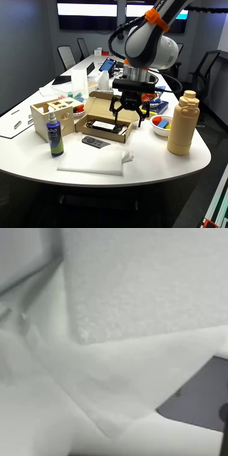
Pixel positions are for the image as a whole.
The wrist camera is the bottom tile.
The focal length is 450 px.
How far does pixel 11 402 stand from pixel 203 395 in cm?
12.8

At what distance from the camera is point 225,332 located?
32.1 centimetres

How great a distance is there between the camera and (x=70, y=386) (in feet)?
0.97

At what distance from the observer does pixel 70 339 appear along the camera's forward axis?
291 mm

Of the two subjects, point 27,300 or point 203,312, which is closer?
point 27,300

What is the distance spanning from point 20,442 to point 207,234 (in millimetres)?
178

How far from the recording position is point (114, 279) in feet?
0.96

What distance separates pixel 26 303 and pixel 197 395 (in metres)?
0.13

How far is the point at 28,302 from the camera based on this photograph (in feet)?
0.92

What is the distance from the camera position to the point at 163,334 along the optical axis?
307 mm

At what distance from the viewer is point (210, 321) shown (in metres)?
0.31

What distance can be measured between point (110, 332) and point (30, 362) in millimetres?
55

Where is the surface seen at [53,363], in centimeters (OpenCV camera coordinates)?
(-3.9, 1.4, 29.0)

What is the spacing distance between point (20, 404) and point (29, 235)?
107 mm

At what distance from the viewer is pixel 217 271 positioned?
1.025 feet

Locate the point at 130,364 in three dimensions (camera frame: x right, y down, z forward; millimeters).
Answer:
(10, 15, 305)

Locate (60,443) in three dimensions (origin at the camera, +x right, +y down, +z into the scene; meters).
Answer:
(-0.036, 0.068, 0.298)

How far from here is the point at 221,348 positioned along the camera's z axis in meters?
0.33

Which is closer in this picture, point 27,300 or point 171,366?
point 27,300

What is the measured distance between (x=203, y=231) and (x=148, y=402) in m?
0.11
